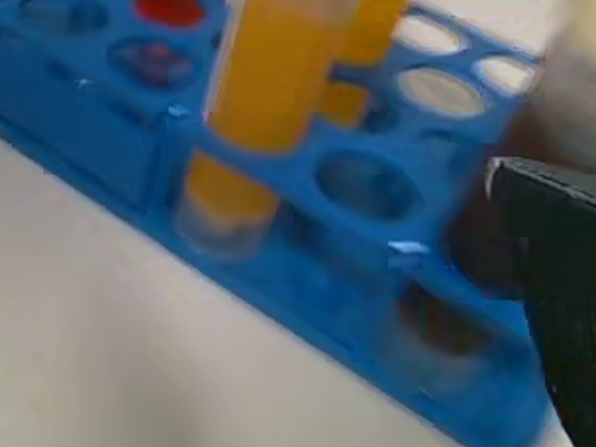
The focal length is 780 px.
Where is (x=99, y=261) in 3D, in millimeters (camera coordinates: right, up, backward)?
(-60, -12, -229)

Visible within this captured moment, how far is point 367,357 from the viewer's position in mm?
221

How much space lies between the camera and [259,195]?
0.713ft

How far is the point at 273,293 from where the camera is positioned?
22.9 centimetres

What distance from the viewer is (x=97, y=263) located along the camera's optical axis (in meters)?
0.229

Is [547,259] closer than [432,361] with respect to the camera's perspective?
Yes

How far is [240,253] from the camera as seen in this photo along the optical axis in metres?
0.231

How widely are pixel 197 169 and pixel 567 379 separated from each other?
14.3 centimetres

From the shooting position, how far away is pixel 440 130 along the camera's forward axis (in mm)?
246

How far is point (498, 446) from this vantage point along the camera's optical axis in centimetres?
22.0

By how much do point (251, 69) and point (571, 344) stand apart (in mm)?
118

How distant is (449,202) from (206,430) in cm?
8.5

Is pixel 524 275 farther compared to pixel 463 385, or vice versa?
pixel 463 385

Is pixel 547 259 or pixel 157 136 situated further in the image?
pixel 157 136

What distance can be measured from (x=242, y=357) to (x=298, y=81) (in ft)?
0.263

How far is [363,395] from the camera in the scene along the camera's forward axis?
22.7 centimetres

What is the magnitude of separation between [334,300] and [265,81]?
6.9 centimetres

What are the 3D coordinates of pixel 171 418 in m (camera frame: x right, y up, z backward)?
(-0.032, -0.049, -0.200)

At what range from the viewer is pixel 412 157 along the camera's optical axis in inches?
8.78

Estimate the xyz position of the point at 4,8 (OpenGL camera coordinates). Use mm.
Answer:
(-90, 66, -224)
